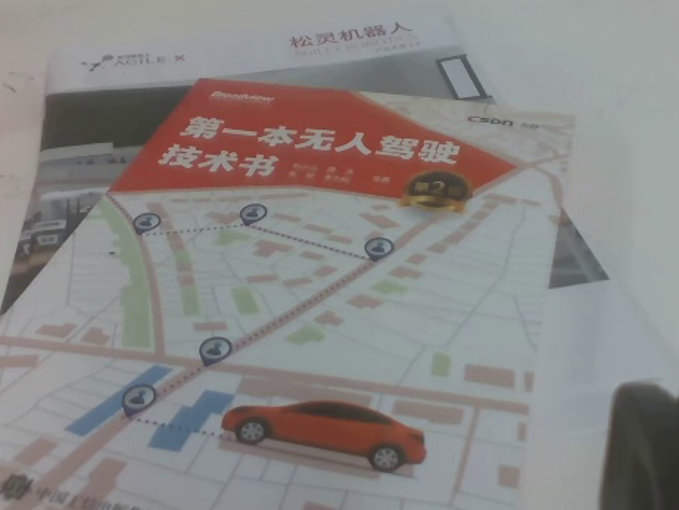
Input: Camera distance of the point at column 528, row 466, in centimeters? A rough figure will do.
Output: 27
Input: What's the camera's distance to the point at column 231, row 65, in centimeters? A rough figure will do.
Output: 48
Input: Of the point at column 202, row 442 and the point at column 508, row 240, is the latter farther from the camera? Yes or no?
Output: yes
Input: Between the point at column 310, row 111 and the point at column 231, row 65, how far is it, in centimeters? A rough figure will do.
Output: 10
